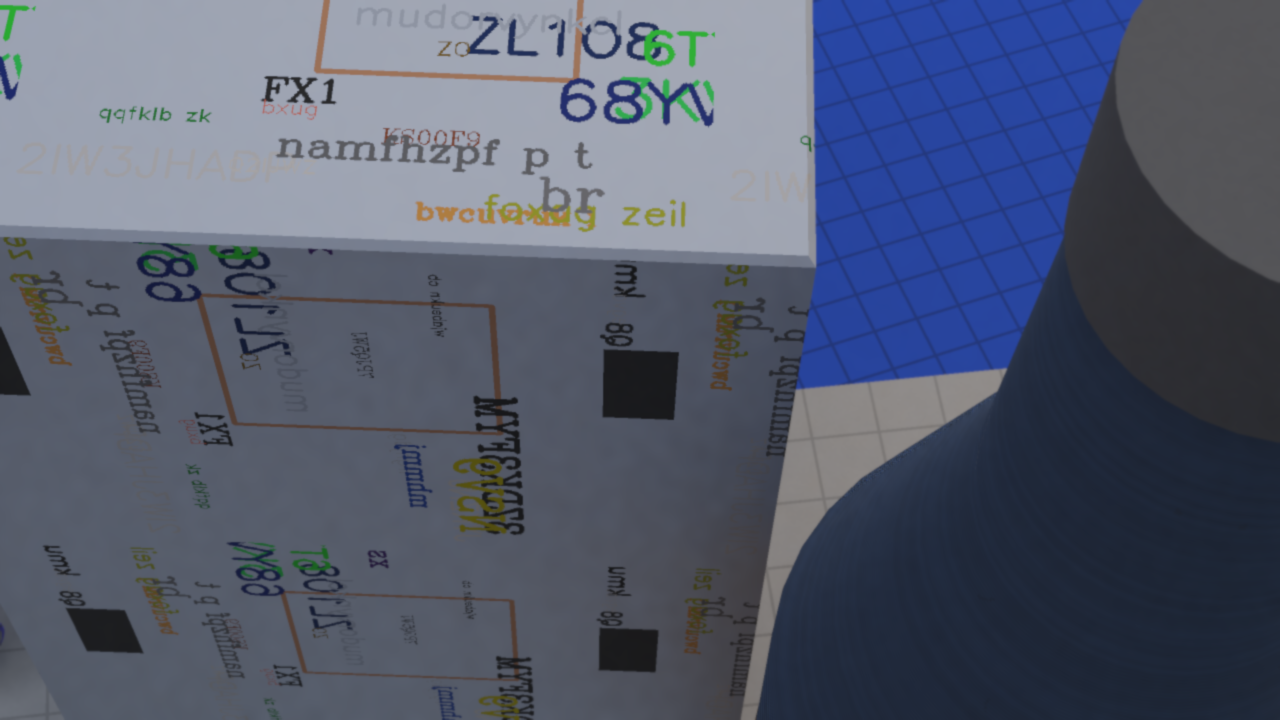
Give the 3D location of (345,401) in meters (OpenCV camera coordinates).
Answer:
(-0.031, 0.004, 0.227)

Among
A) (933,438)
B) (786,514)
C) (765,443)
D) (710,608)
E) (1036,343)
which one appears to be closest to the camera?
(1036,343)

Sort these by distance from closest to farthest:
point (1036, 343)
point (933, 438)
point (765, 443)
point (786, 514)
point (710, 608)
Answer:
point (1036, 343) < point (933, 438) < point (765, 443) < point (710, 608) < point (786, 514)

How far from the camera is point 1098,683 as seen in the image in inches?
6.92

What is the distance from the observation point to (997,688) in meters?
0.18

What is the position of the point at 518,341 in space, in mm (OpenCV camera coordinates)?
(-12, -2, 215)

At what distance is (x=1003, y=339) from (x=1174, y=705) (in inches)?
8.96

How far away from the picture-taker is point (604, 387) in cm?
22.2

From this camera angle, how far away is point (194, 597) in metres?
0.27

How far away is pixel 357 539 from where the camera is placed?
0.26 m

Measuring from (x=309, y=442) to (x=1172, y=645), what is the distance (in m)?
0.10

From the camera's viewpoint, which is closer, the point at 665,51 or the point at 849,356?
the point at 665,51

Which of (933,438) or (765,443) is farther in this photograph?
(765,443)

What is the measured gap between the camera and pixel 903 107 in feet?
1.40

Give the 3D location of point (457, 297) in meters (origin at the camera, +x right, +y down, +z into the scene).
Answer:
(-0.018, -0.006, 0.209)

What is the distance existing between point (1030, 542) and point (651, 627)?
0.360ft

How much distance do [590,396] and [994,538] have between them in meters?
0.06

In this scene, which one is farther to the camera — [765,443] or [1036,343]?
[765,443]

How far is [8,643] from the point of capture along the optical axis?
1.191ft

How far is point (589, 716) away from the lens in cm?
30.0

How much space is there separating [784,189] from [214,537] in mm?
89

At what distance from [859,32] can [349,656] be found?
0.667 ft

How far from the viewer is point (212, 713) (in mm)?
304
